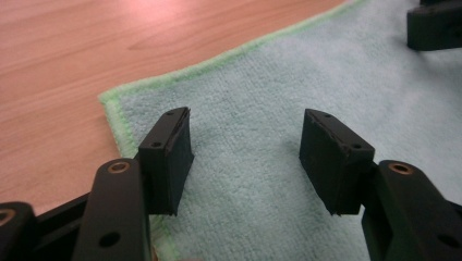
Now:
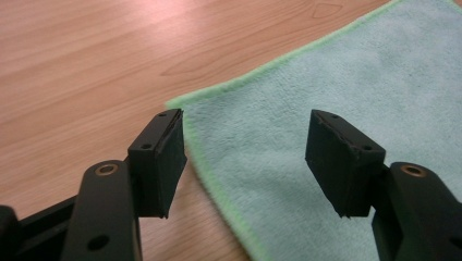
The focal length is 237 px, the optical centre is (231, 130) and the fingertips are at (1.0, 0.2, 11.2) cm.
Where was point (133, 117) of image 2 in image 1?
[92, 97]
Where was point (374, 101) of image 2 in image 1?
[359, 96]
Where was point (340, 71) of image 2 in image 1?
[323, 60]
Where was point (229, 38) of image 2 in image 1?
[211, 11]
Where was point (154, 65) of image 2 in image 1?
[121, 38]
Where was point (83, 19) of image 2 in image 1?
out of view
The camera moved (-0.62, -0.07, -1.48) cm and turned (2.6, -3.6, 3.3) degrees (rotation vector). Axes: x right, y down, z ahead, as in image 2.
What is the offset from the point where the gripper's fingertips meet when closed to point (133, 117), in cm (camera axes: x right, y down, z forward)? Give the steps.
Match in image 1: (92, 97)
Lens distortion: small
With the camera's turn undone = (92, 97) rotated by (-2.6, 3.6, -3.3) degrees = (111, 116)
Shift in x = 111 - 133 = -22 px
Pixels from centre = 111 - 231 = -120 px
Depth = (focal length × move right - pixels from centre × move ahead) / shift = (237 × (-0.62) - (-120) × (-1.48)) / (-22) = (-146.94 - 177.6) / (-22) = -324.54 / (-22) = 14.8 cm
Right of the camera = (x - centre x) × depth / focal length = (133 - 231) × 14.8 / 237 = -6.1 cm
Down from the camera = (y - centre y) × depth / focal length = (117 - 130) × 14.8 / 237 = -0.8 cm
From the fingertips = (right, down, depth) - fingertips = (-6.1, -0.8, 14.8) - (1.0, 0.2, 11.2) = (-7.1, -1.0, 3.6) cm
If I closed now, would that point be between the fingertips? no
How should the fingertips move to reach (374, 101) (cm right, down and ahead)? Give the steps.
Match in image 1: (359, 96)
Lens distortion: small
With the camera's turn undone = (359, 96) rotated by (-2.6, 3.6, -3.3) degrees = (376, 98)
Shift in y = 98 - 101 = -3 px, too small to triangulate
Depth by eye ≈ 15.2 cm
Right of the camera = (x - centre x) × depth / focal length = (374 - 231) × 15.2 / 237 = 9.2 cm
Down from the camera = (y - centre y) × depth / focal length = (101 - 130) × 15.2 / 237 = -1.9 cm
From the fingertips = (right, down, depth) - fingertips = (9.2, -1.9, 15.2) - (1.0, 0.2, 11.2) = (8.2, -2.1, 4.0) cm
If I closed now, would that point be between the fingertips? no
